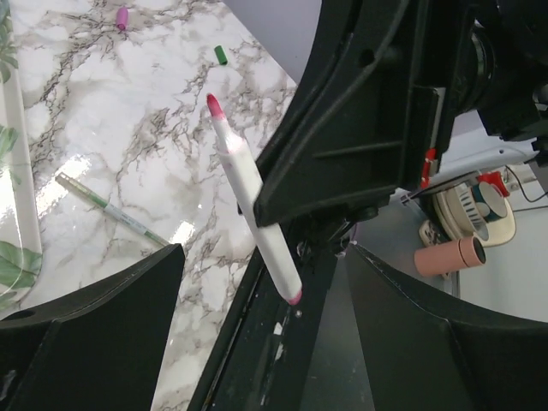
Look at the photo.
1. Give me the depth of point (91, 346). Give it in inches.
3.1
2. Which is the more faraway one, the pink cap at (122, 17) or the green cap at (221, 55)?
green cap
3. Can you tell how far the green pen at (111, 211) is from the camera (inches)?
14.0
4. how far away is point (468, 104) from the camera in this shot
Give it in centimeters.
18.9
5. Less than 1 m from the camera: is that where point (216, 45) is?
yes
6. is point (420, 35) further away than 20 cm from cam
no
